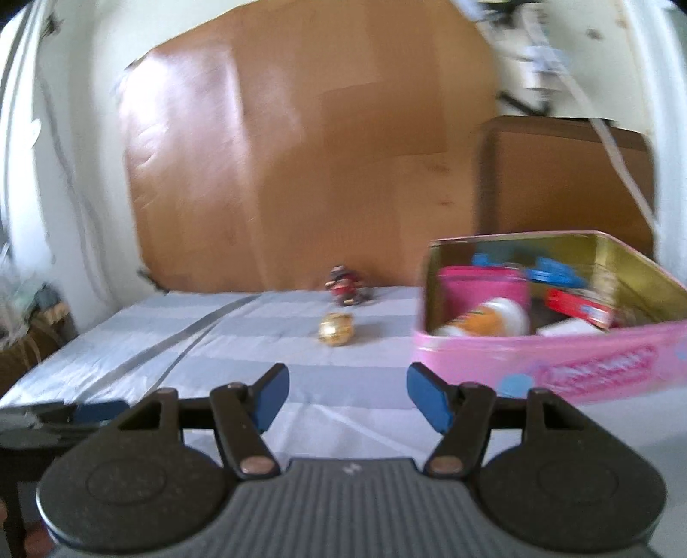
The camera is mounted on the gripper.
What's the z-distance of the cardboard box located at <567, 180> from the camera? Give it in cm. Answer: Around 38.3cm.
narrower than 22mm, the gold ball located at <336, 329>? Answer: No
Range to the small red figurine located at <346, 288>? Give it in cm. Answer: 47.5cm from the camera.
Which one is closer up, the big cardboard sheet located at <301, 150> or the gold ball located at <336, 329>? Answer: The gold ball.
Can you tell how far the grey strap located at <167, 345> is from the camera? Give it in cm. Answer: 41.4cm or so.
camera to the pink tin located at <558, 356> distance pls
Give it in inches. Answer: It's 7.3in away.
